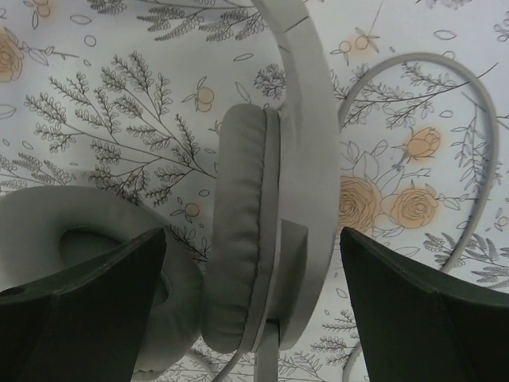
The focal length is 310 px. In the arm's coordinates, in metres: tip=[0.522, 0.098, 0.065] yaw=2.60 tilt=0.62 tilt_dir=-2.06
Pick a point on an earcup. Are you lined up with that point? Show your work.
Earcup: pixel (241, 263)
Spot straight below the gripper: (251, 234)
Offset right in the image ~ -0.003 m
Offset up in the image ~ -0.002 m
Image right, in the arm's axes = (cos(yaw), sin(yaw)) = (cos(2.60), sin(2.60)) = (-0.857, 0.516)
Image up, in the arm's axes = (-sin(yaw), cos(yaw)) = (-0.516, -0.857)
Move = offset right * image right + offset up * image up = -0.003 * (-0.857, 0.516) + (-0.002) * (-0.516, -0.857) = (0.004, 0.000) m
New position = tip + move = (0.522, 0.098) + (0.004, 0.000) = (0.526, 0.098) m
Distance to move = sqrt(0.004**2 + 0.000**2) = 0.004 m
Lined up (within 0.02 m)? 0.004 < 0.02, so yes
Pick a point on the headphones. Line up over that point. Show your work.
Headphones: pixel (253, 302)
Spot straight below the gripper: (251, 234)
Offset right in the image ~ 0.001 m
Offset up in the image ~ -0.018 m
Image right, in the arm's axes = (cos(yaw), sin(yaw)) = (cos(2.60), sin(2.60)) = (-0.857, 0.516)
Image up, in the arm's axes = (-sin(yaw), cos(yaw)) = (-0.516, -0.857)
Move = offset right * image right + offset up * image up = 0.001 * (-0.857, 0.516) + (-0.018) * (-0.516, -0.857) = (0.008, 0.016) m
New position = tip + move = (0.522, 0.098) + (0.008, 0.016) = (0.530, 0.114) m
Distance to move = sqrt(0.008**2 + 0.016**2) = 0.018 m
Already lined up (within 0.02 m)? 0.018 < 0.02, so yes
